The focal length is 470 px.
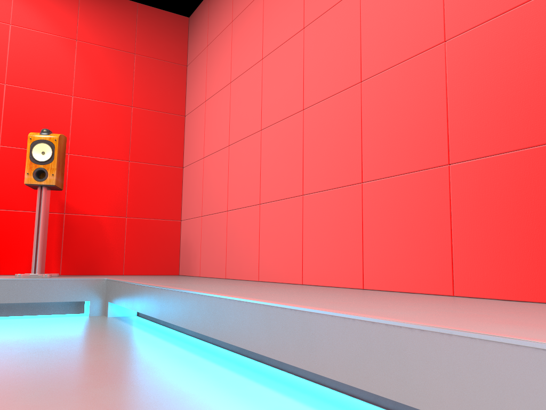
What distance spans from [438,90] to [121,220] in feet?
9.92

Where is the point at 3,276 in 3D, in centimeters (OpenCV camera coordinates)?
(-188, 50, 330)

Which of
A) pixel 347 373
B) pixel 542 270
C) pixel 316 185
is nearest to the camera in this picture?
pixel 347 373

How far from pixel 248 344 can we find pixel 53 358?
0.83 meters

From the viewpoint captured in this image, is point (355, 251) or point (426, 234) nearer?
point (426, 234)

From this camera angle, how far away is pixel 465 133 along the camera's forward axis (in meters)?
1.77

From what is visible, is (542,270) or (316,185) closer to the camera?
(542,270)

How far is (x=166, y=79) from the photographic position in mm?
4446

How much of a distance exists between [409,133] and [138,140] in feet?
9.45

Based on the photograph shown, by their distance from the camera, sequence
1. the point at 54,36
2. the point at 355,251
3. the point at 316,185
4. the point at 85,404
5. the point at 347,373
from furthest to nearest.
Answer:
the point at 54,36 → the point at 316,185 → the point at 355,251 → the point at 85,404 → the point at 347,373

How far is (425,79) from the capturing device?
1959 millimetres

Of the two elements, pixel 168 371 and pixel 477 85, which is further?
pixel 477 85

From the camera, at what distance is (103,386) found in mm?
1376

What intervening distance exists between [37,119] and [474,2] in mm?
3381

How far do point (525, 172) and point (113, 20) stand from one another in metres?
3.84

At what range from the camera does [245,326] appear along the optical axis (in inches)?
57.6

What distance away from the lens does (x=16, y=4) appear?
12.6 feet

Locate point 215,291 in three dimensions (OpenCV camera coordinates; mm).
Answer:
(-231, 346, 1902)

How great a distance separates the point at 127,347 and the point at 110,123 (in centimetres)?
263

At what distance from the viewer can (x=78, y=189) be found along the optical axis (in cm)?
395

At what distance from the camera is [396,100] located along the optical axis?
2096 mm

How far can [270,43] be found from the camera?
3154 millimetres

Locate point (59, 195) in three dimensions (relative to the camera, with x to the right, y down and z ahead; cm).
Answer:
(-175, -8, 387)
